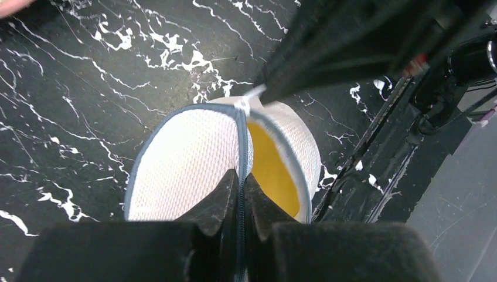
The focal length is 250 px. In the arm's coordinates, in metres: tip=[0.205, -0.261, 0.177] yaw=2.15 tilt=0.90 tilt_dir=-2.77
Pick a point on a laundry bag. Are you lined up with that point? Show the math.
Laundry bag: at (225, 134)
Spot straight below the gripper: (208, 158)
Error right in the image ≈ -0.008 m, after correcting for the viewing angle (in raw pixels, the point is right of the landing spot)
Error up in the image ≈ 0.024 m
Image right, in the arm's axes = (cos(yaw), sin(yaw)) = (cos(2.15), sin(2.15)) = (-0.547, 0.837)
Image up, in the arm's axes = (-sin(yaw), cos(yaw)) = (-0.837, -0.547)
Move = error right × image right + error up × image up = -0.008 × (-0.547, 0.837) + 0.024 × (-0.837, -0.547) = (-0.016, -0.020) m
Goal = tip + move = (0.205, -0.261) + (-0.016, -0.020) = (0.189, -0.281) m
Length of the move = √((-0.016)² + (-0.020)²) = 0.026 m
Lined up (within 0.02 m)? 0.026 ≥ 0.02, so no
